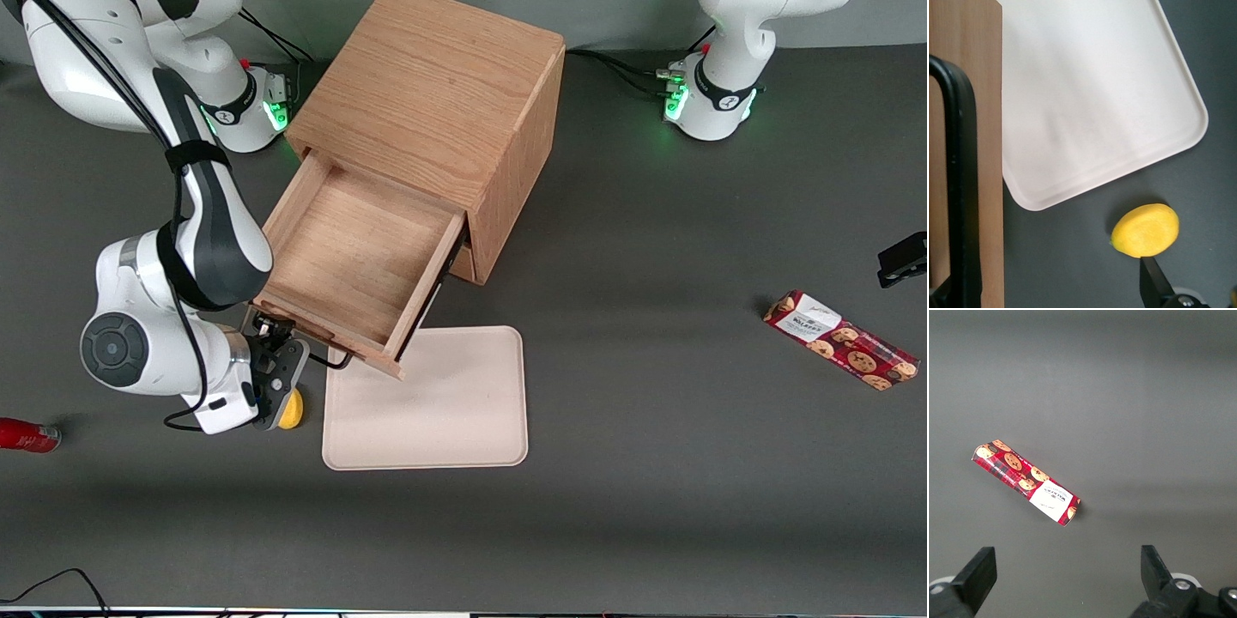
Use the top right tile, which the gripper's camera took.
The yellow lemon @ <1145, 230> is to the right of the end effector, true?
yes
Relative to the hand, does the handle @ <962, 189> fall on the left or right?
left
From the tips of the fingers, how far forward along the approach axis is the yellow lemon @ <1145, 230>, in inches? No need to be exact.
approx. 6 in
